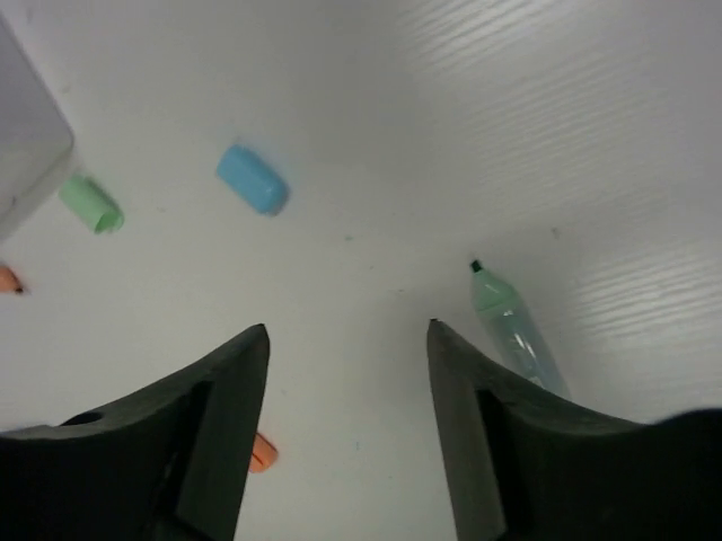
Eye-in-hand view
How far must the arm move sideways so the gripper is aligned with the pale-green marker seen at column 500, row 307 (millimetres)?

80 mm to the right

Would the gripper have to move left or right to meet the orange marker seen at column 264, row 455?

left

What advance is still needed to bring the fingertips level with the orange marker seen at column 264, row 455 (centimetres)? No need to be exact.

3 cm

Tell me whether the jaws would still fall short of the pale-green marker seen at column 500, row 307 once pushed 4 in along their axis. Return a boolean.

false

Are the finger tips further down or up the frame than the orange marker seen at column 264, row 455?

up

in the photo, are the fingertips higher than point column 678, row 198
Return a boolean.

false

